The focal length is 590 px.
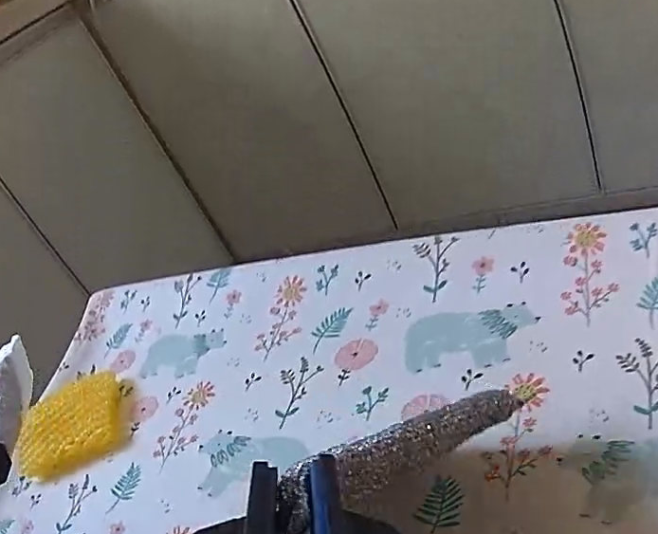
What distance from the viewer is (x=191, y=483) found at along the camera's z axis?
0.272 m

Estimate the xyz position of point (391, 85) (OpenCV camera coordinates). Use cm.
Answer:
(10.5, -30.1, 93.6)

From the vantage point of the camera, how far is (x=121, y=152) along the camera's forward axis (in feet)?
3.321

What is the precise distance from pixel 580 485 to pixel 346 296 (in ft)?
0.569

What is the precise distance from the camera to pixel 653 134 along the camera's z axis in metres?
0.855

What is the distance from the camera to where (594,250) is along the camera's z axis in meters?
0.270

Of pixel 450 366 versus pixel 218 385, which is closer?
pixel 450 366

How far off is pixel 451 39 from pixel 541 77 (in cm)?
15.4

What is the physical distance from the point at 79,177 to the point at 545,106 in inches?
30.58

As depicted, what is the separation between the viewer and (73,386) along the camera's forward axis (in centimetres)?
34.8

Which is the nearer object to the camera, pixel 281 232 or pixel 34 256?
pixel 34 256

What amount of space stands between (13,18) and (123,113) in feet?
0.965

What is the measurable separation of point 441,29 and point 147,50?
0.518 meters

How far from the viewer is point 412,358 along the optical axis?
280 millimetres

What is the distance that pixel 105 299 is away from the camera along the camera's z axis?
1.459ft

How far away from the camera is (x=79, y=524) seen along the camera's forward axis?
10.90 inches

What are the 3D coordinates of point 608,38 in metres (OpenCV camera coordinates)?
(0.430, -0.358, 0.778)

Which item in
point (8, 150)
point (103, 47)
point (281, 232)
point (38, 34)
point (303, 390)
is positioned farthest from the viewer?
point (281, 232)

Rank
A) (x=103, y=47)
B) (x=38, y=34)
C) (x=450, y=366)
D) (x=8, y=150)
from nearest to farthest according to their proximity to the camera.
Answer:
(x=450, y=366) → (x=8, y=150) → (x=38, y=34) → (x=103, y=47)

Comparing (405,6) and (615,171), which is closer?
(405,6)

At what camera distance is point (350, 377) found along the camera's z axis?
0.286 metres

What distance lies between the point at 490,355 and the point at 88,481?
234mm

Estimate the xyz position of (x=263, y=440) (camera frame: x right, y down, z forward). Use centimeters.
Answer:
(-3.2, 8.5, 27.6)
